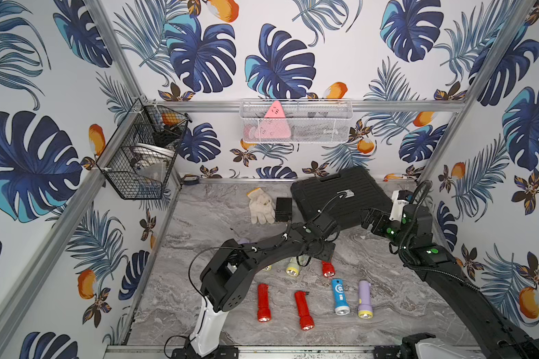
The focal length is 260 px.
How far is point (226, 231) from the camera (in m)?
1.070
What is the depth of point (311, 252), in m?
0.709
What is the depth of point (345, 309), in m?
0.834
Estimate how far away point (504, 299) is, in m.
0.789
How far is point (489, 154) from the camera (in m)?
0.854
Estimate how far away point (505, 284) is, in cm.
78.5
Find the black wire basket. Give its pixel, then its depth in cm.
(137, 163), 85.5 cm
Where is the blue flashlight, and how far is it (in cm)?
(342, 306), 83.5 cm
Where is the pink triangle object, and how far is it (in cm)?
(269, 131), 90.5 cm
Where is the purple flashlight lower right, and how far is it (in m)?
(365, 311), 0.822 m
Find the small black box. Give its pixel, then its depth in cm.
(284, 212), 106.7 cm
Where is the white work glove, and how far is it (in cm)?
(262, 209), 112.5 cm
